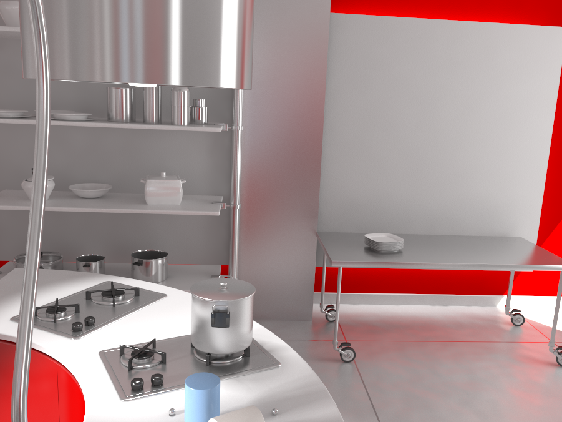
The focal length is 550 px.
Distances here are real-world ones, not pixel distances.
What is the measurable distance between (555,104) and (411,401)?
2.40 metres

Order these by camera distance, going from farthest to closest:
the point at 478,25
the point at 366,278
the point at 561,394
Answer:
the point at 366,278 → the point at 478,25 → the point at 561,394

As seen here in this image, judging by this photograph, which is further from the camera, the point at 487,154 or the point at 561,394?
the point at 487,154

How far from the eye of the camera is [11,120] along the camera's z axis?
10.5ft

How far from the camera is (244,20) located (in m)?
1.51

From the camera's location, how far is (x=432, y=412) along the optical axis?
117 inches

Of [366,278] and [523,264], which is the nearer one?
[523,264]

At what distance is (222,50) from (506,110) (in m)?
3.10

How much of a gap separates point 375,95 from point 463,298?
1.88 meters

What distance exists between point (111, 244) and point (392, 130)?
2.17m

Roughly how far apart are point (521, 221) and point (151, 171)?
2.76 m

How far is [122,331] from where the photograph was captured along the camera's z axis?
1.77 m

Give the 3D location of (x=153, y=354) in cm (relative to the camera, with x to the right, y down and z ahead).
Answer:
(-37, 41, 160)

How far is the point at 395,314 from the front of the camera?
4314 millimetres

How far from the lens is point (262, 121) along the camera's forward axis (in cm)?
380

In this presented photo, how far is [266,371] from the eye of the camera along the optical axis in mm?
1551

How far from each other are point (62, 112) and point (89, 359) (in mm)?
2260

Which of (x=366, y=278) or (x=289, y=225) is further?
(x=366, y=278)

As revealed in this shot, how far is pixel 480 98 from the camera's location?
12.9 feet

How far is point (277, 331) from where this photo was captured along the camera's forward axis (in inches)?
155

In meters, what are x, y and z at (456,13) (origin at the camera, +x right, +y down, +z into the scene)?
(1.31, -1.47, 4.10)

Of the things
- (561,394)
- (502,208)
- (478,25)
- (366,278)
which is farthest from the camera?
(366,278)

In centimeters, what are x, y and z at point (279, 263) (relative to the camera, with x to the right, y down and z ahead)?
(-1, 38, 402)
